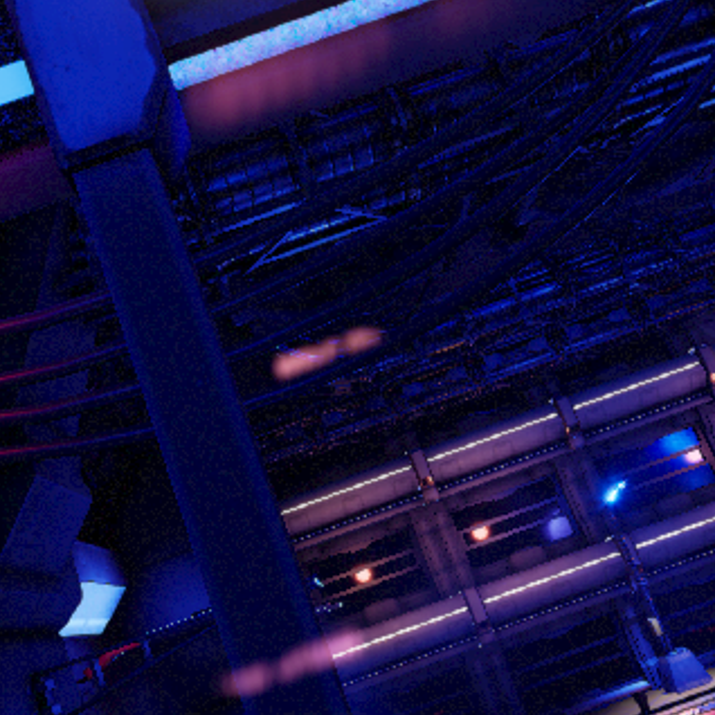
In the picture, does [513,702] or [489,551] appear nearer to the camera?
[513,702]

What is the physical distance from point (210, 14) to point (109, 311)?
290 inches

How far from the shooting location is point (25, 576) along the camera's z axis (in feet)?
23.8

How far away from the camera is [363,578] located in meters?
22.6

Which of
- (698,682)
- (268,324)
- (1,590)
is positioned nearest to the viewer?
(1,590)

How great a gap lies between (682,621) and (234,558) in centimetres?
2469

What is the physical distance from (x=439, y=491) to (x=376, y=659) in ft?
18.5

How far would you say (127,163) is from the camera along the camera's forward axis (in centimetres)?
171

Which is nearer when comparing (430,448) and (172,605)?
(172,605)

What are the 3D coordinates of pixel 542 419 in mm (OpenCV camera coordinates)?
(5846, 2126, 23313)

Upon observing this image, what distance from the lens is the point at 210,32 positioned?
2024 mm

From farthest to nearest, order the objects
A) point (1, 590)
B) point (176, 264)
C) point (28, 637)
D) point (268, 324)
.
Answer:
1. point (268, 324)
2. point (28, 637)
3. point (1, 590)
4. point (176, 264)

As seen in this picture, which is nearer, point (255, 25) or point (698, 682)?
point (255, 25)

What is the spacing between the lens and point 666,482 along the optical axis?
2385 cm

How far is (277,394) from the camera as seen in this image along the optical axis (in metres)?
4.28

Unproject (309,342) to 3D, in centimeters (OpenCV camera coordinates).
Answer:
(-117, -23, 1716)

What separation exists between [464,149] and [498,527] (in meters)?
16.6

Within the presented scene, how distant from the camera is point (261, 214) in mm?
8260

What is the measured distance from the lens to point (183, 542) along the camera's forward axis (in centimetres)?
1847

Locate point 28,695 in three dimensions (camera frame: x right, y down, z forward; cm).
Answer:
(-338, 346, 669)

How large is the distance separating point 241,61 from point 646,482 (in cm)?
2235

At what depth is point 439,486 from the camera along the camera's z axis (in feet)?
75.2

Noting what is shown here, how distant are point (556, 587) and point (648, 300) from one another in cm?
886
